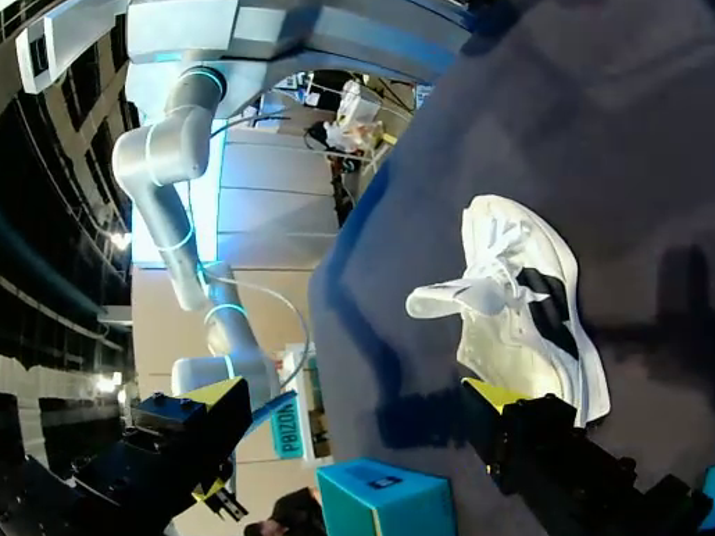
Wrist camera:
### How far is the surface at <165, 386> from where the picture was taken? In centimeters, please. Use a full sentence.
Relative to the camera, the surface at <165, 386> sits at a depth of 175.9 centimetres.

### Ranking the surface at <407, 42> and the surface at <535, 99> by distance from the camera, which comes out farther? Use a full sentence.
Of the surface at <407, 42> and the surface at <535, 99>, the one with the larger depth is the surface at <407, 42>.

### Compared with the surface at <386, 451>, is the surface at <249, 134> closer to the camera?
No.

